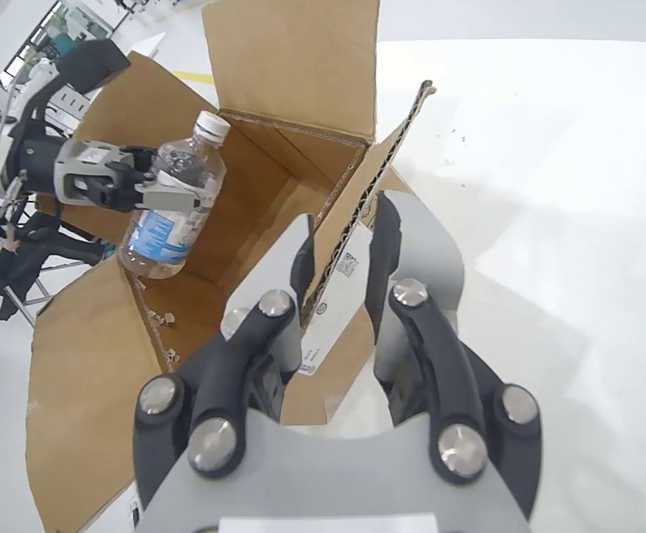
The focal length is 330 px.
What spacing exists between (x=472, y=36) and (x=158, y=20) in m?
6.061

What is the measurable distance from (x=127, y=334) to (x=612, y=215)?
429mm

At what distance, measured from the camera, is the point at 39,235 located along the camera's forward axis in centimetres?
196.4

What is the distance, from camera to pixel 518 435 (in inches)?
2.53

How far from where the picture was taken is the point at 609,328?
9.26 inches

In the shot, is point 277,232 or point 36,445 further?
point 277,232

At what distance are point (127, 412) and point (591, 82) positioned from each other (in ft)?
1.672

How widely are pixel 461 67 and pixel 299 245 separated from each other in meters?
0.437

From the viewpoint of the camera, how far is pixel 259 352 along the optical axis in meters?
0.077

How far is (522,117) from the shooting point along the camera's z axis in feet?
1.076

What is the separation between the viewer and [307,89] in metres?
0.264

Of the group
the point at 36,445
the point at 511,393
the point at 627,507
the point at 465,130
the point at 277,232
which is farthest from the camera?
the point at 277,232

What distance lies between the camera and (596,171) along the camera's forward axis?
0.268 metres

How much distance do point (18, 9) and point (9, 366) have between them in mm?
5937

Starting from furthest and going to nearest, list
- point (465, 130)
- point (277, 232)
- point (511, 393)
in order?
point (277, 232), point (465, 130), point (511, 393)

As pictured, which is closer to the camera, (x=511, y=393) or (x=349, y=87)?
(x=511, y=393)

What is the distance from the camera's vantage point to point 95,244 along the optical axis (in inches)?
88.63

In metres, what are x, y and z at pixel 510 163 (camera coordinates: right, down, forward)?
(0.195, -0.106, 0.323)

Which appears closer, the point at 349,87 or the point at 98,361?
the point at 349,87

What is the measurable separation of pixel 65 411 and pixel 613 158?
1.681 feet

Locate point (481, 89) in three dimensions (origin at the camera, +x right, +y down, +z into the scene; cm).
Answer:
(19.4, -21.8, 37.3)

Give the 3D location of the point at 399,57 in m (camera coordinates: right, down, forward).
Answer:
(0.118, -0.338, 0.490)

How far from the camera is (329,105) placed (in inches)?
9.92
